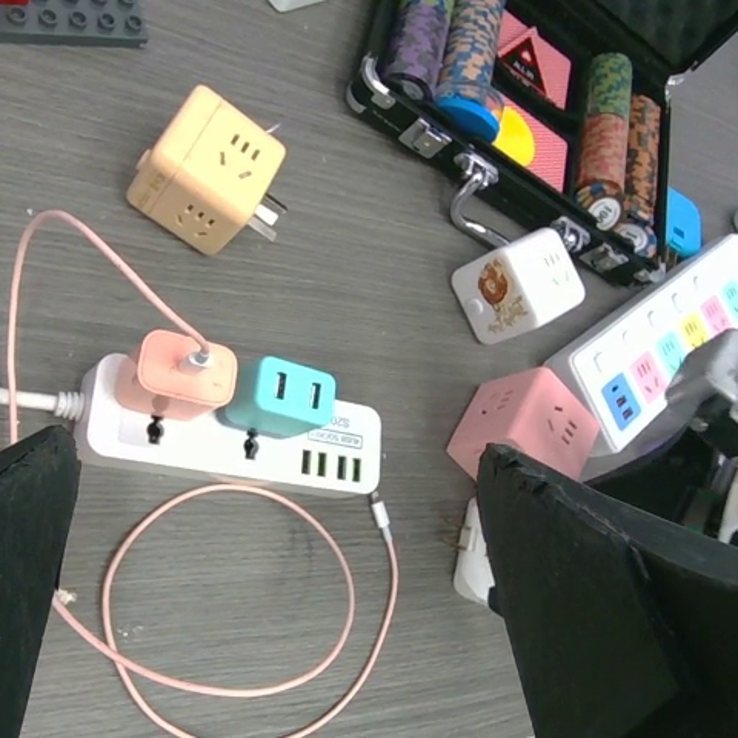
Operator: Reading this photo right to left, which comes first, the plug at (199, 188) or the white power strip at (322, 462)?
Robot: the white power strip
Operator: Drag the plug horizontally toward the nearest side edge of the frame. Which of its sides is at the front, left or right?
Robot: left
